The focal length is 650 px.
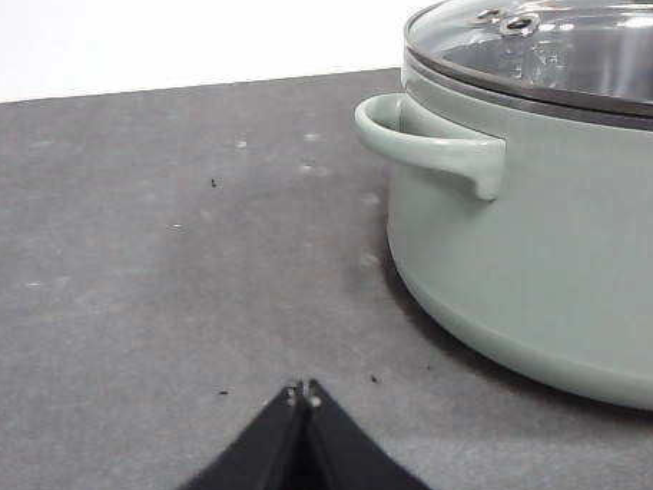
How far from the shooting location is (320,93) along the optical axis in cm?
71.5

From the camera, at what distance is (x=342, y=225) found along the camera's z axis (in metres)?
0.450

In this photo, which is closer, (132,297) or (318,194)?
(132,297)

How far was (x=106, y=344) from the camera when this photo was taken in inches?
13.50

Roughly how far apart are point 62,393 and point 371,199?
0.260 metres

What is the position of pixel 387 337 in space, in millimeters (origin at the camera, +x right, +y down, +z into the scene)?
(32, 49, 341)

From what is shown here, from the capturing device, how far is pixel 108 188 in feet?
1.711

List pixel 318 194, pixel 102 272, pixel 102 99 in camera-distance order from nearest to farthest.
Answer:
pixel 102 272, pixel 318 194, pixel 102 99

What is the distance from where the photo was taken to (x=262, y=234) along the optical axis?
1.457 feet

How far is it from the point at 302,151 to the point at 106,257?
0.215m

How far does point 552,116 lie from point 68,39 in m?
0.645

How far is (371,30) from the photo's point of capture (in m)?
0.795

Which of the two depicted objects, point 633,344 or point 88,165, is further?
point 88,165

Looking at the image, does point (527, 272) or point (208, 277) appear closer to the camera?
point (527, 272)

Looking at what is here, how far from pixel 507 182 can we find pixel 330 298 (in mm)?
150

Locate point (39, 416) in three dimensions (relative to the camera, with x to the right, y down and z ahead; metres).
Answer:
(-0.134, 0.080, 0.297)

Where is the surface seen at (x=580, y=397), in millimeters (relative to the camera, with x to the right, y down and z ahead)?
(115, 69, 297)

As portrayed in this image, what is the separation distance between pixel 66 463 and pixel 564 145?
23.6cm

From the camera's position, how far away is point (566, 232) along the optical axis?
9.61 inches

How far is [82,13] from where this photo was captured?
719 mm

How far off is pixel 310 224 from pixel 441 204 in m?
0.182

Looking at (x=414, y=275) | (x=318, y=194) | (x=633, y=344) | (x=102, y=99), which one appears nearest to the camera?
(x=633, y=344)

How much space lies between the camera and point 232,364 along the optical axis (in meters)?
0.326
